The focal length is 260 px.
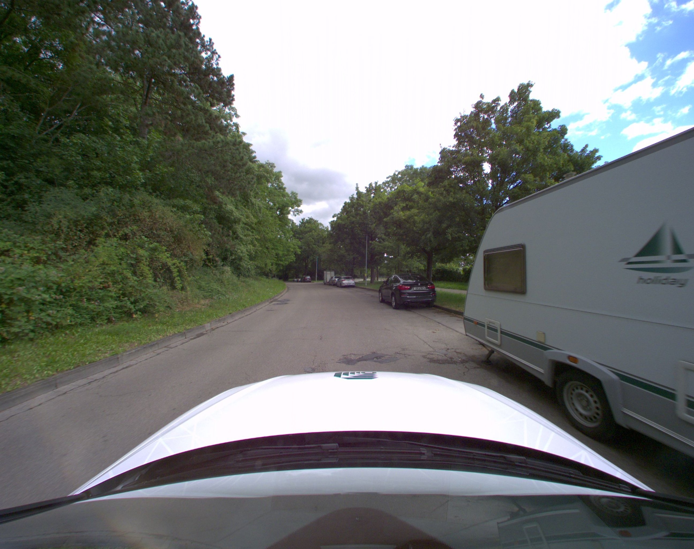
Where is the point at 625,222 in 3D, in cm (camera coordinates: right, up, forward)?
(217, 39, 206)

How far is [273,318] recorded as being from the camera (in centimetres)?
970

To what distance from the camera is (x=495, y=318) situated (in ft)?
12.6

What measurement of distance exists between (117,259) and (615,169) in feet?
30.4

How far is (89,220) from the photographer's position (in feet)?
23.8

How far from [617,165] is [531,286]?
143 centimetres

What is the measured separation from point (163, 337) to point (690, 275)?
26.0 ft

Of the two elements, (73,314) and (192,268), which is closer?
(73,314)

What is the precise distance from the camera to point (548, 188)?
2809mm

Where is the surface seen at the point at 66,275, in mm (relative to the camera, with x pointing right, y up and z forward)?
(-5931, -53, 5398)

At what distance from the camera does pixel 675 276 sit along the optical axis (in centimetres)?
175

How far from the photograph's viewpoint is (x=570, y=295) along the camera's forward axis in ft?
8.44

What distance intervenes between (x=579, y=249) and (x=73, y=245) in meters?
10.5

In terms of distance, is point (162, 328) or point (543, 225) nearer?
point (543, 225)

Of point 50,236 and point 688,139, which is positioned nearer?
point 688,139

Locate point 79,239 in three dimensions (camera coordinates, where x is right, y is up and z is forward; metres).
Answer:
(-8.49, 1.02, 8.09)

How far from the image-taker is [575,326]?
2.52m

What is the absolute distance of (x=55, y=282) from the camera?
17.4 feet

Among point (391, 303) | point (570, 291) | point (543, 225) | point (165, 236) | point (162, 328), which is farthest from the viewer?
point (391, 303)

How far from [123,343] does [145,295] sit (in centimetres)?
226

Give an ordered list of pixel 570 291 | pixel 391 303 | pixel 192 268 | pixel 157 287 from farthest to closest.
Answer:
pixel 391 303
pixel 192 268
pixel 157 287
pixel 570 291

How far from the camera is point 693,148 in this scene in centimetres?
165

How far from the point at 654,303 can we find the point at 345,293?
20481mm
